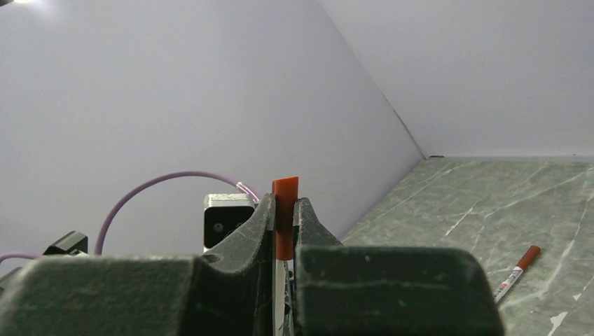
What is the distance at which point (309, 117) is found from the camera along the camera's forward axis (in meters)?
0.800

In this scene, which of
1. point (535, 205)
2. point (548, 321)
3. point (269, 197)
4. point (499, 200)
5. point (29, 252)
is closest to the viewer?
point (269, 197)

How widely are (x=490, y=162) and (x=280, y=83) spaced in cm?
52.5

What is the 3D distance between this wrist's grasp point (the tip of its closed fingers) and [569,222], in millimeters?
488

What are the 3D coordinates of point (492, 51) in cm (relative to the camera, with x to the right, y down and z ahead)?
(33.7, -20.4, 53.3)

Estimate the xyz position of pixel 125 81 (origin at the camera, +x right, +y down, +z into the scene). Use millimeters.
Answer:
(-391, -188, 665)

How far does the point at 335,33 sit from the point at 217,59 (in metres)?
0.325

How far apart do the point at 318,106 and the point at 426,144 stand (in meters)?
0.335

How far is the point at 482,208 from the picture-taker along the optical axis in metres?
0.565

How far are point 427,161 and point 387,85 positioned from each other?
9.54 inches

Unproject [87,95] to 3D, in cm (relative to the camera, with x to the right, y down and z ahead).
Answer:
(-46.0, -15.2, 64.5)

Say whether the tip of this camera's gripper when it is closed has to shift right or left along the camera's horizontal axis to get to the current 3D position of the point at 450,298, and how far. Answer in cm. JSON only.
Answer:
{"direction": "right", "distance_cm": 2.1}

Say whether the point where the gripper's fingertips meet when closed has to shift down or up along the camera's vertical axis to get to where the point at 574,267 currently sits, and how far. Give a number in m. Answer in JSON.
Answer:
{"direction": "down", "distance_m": 0.109}

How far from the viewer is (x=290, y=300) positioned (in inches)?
8.45

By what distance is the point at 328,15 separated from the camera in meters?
0.809

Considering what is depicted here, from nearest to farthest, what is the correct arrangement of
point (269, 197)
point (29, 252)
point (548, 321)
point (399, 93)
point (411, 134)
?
point (269, 197), point (548, 321), point (29, 252), point (399, 93), point (411, 134)

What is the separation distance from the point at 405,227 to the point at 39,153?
0.790m

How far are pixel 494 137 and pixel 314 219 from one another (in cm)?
69.6

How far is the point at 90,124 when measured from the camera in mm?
647

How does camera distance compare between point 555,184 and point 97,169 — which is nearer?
point 555,184

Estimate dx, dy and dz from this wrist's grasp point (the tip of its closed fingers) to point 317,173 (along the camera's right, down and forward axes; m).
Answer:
(0.046, -0.001, 0.661)

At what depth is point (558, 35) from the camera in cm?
44.0

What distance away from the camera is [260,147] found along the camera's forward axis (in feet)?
2.498

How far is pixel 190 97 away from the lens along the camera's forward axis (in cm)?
70.7

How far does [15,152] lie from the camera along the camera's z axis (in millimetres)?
609

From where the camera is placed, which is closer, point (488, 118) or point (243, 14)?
point (488, 118)

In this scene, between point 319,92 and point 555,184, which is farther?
point 319,92
